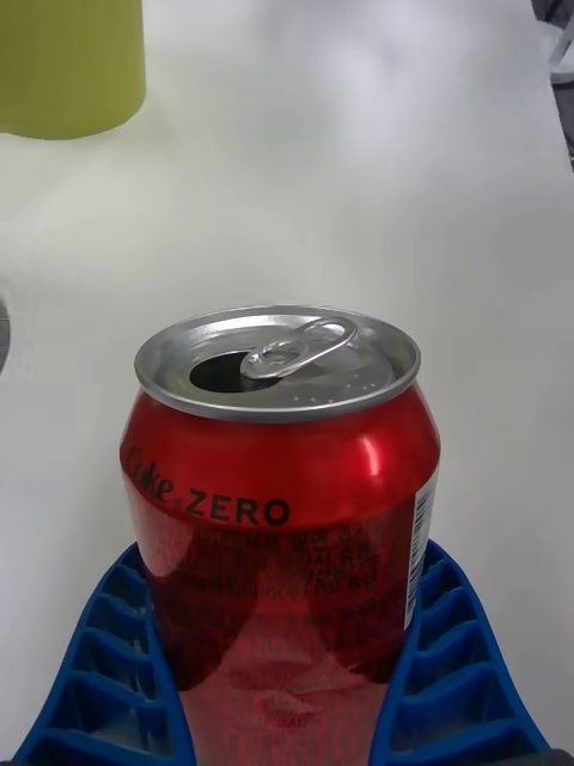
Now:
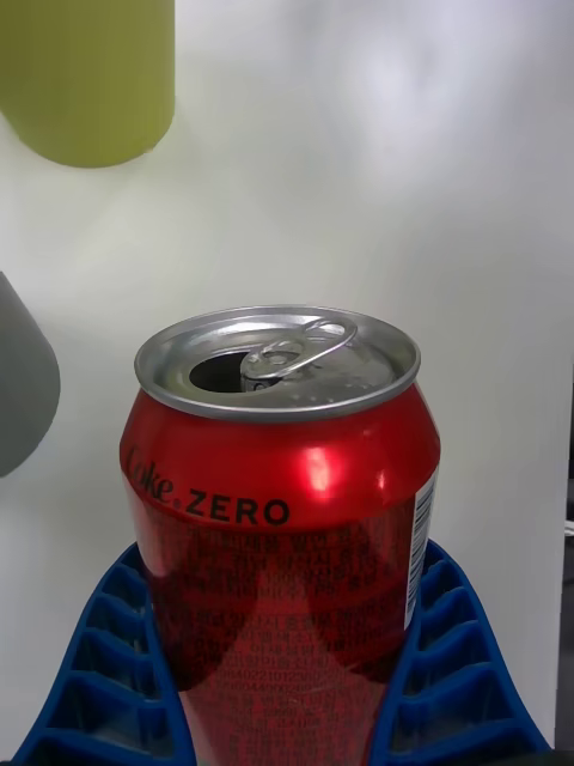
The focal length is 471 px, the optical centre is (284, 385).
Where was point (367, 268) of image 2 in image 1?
[359, 219]
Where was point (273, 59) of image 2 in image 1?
[242, 56]
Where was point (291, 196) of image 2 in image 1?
[270, 160]
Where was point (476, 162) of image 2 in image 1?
[455, 129]
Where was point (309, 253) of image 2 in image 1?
[294, 207]
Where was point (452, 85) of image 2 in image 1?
[420, 73]
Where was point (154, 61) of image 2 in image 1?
[119, 15]
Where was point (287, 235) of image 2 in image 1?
[269, 192]
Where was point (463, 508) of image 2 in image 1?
[512, 455]
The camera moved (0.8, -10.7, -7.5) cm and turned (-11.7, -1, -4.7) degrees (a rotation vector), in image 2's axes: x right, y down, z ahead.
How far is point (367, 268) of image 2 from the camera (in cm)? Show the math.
Match in image 1: (359, 219)
Lens distortion: small
Corrected for the turn = (359, 219) rotated by (11.7, 1, 4.7) degrees = (394, 108)
Parallax in y = 108 - 268 = -160 px
Pixels from centre = 108 - 385 = -277 px
Depth = (focal length * move down - pixels from centre * move ahead) / parallax = (471 * (-10.7) - (-277) * (-7.5)) / (-160) = (-5039.7 - 2077.5) / (-160) = -7117.2 / (-160) = 44.5 cm
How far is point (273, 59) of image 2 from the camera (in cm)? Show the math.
Match in image 1: (242, 56)
Lens distortion: small
Corrected for the turn = (242, 56) rotated by (11.7, 1, 4.7) degrees = (280, -116)
Parallax in y = -116 - 59 = -175 px
Pixels from centre = -116 - 385 = -501 px
Depth = (focal length * move down - pixels from centre * move ahead) / parallax = (471 * (-10.7) - (-501) * (-7.5)) / (-175) = (-5039.7 - 3757.5) / (-175) = -8797.2 / (-175) = 50.3 cm
